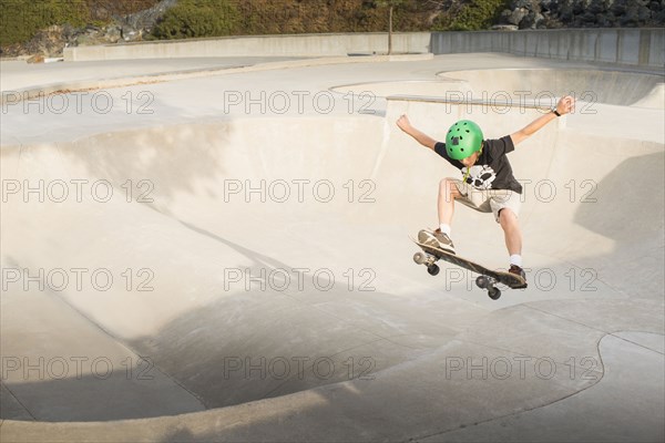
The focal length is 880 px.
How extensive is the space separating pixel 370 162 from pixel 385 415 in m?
13.2

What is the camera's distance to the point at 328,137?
1978 cm

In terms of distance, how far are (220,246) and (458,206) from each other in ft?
21.2

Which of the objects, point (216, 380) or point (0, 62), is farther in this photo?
point (0, 62)

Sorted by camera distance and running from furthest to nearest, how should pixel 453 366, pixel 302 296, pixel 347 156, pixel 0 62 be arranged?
1. pixel 0 62
2. pixel 347 156
3. pixel 302 296
4. pixel 453 366

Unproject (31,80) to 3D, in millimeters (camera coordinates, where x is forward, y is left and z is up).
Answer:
(30344, 10362, 4866)

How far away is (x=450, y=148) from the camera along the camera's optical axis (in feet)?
23.1

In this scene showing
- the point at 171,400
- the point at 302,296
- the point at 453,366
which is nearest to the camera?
the point at 453,366

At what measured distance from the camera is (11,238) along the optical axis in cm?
1373

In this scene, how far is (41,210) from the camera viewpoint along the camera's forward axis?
1438 centimetres

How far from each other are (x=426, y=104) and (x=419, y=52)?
84.5 ft

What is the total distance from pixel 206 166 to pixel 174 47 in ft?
76.4

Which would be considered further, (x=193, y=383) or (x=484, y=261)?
(x=484, y=261)

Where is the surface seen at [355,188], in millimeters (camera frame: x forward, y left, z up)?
(18859, -486, 700)

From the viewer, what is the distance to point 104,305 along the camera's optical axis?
12.2 m

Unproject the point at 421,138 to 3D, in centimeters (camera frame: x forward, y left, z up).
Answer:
(782, -79, 73)

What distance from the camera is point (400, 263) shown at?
1541cm

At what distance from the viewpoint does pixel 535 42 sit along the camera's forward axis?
1527 inches

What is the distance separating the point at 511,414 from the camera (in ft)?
21.0

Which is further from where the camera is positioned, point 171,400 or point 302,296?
point 302,296

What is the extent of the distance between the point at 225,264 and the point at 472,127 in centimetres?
619

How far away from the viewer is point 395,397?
668cm

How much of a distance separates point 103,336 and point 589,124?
12.3 metres
